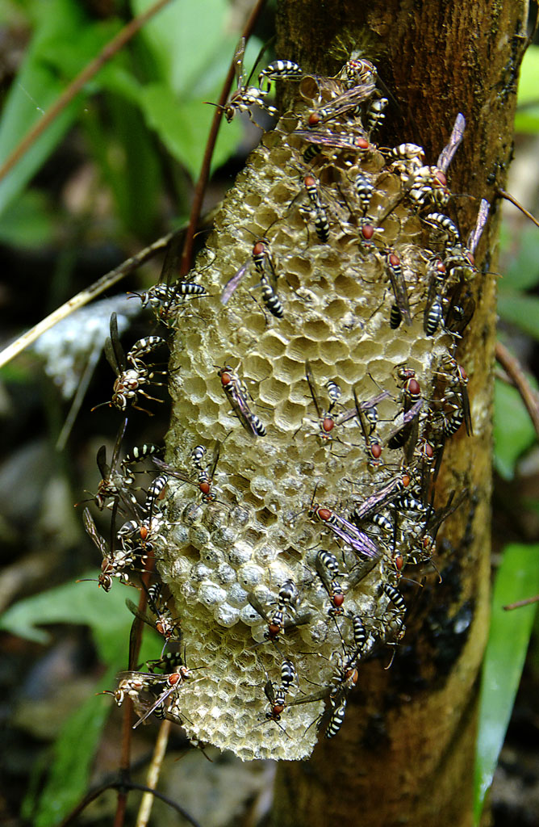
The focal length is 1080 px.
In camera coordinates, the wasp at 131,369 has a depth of 212 mm.
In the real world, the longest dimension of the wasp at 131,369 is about 19 mm.
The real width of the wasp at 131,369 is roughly 10 mm.
